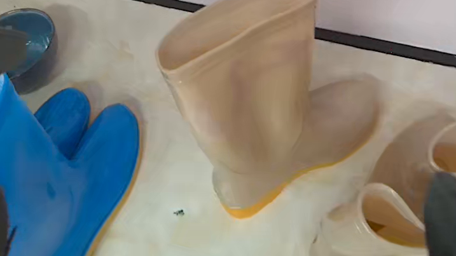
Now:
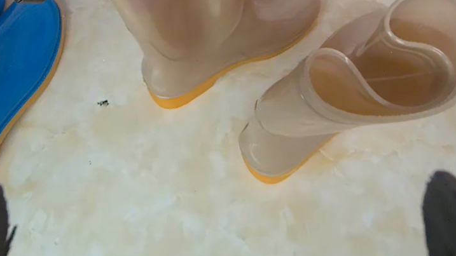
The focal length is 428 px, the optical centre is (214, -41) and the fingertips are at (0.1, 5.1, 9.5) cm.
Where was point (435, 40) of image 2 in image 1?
out of view
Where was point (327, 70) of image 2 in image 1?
[377, 207]
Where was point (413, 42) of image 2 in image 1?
out of view
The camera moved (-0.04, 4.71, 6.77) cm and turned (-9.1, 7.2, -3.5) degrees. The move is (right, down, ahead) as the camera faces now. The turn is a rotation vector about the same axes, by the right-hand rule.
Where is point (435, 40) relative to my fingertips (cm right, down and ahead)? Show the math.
In image 1: out of view, so can't triangulate
Estimated depth ≈ 25.3 cm
Right of the camera ≈ 13.1 cm
Down from the camera ≈ 4.5 cm
From the fingertips = (right, down, depth) − fingertips = (13.1, 4.5, 25.3) − (0.1, 5.1, 9.5) = (13.0, -0.6, 15.8) cm
Between the fingers? no
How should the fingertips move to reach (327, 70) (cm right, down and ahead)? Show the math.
In image 1: (377, 207)
Lens distortion: small, but non-square pixels can throw off triangulation
Estimated depth ≈ 22.7 cm
Right of the camera ≈ 6.0 cm
Down from the camera ≈ 5.5 cm
From the fingertips = (right, down, depth) − fingertips = (6.0, 5.5, 22.7) − (0.1, 5.1, 9.5) = (5.9, 0.4, 13.2) cm
Between the fingers? no
